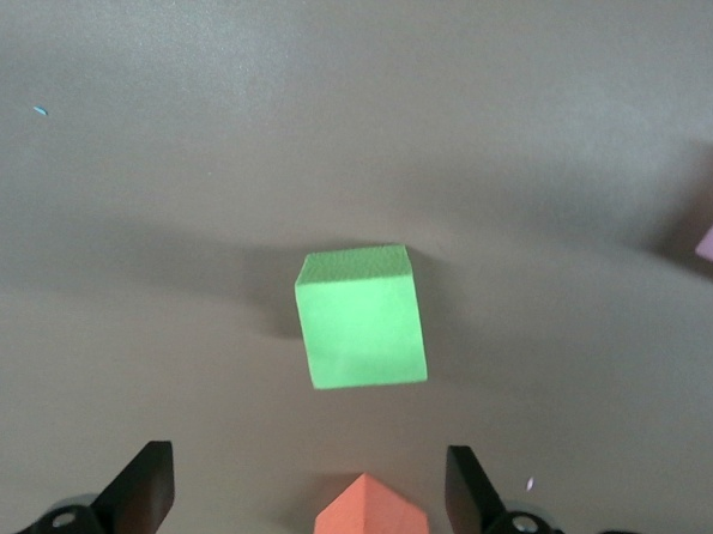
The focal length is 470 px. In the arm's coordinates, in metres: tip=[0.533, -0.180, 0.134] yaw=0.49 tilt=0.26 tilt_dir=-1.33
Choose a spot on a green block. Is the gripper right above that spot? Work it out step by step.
Green block: at (355, 293)
Where the gripper would land: (328, 360)
Offset right in the image ≈ 0.014 m
Offset up in the image ≈ 0.037 m
Image right, in the arm's axes = (cos(yaw), sin(yaw)) = (cos(0.49), sin(0.49)) = (0.882, 0.471)
Image up, in the arm's axes = (-sin(yaw), cos(yaw)) = (-0.471, 0.882)
Move = offset right × image right + offset up × image up = 0.014 × (0.882, 0.471) + 0.037 × (-0.471, 0.882) = (-0.005, 0.039) m
Goal = tip + move = (0.533, -0.180) + (-0.005, 0.039) = (0.528, -0.141) m
Length of the move = √((-0.005)² + 0.039²) = 0.039 m
Lined up (within 0.02 m)? 0.039 ≥ 0.02, so no
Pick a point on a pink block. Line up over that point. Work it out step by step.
Pink block: at (372, 532)
Where the gripper would land: (328, 360)
Offset right in the image ≈ 0.023 m
Offset up in the image ≈ -0.135 m
Image right, in the arm's axes = (cos(yaw), sin(yaw)) = (cos(0.49), sin(0.49)) = (0.882, 0.471)
Image up, in the arm's axes = (-sin(yaw), cos(yaw)) = (-0.471, 0.882)
Move = offset right × image right + offset up × image up = 0.023 × (0.882, 0.471) + (-0.135) × (-0.471, 0.882) = (0.084, -0.108) m
Goal = tip + move = (0.533, -0.180) + (0.084, -0.108) = (0.617, -0.288) m
Length of the move = √(0.084² + (-0.108)²) = 0.137 m
Lined up already (within 0.02 m)? 0.137 ≥ 0.02, so no
